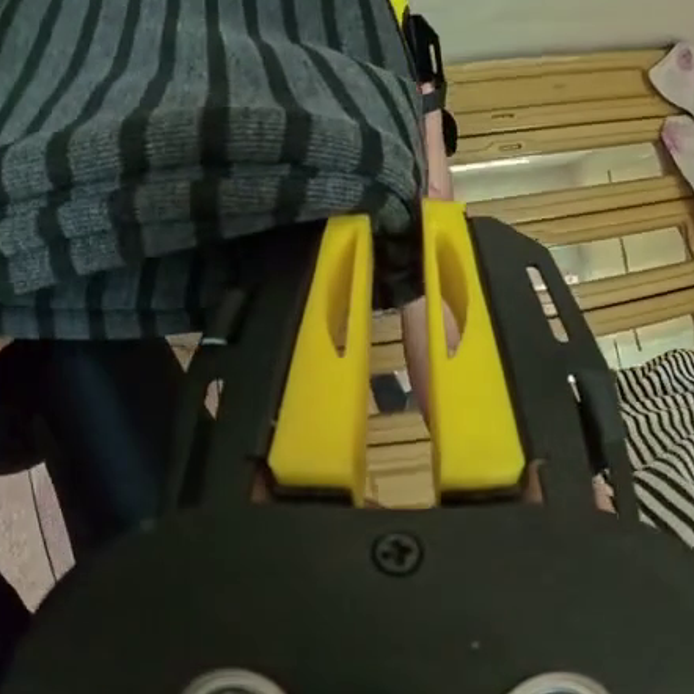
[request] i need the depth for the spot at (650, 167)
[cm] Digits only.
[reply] 149
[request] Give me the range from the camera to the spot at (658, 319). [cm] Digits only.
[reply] 155
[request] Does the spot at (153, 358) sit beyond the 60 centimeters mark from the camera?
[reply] no
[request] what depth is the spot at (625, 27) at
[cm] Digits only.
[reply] 127
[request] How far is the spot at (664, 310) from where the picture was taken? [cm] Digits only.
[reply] 154
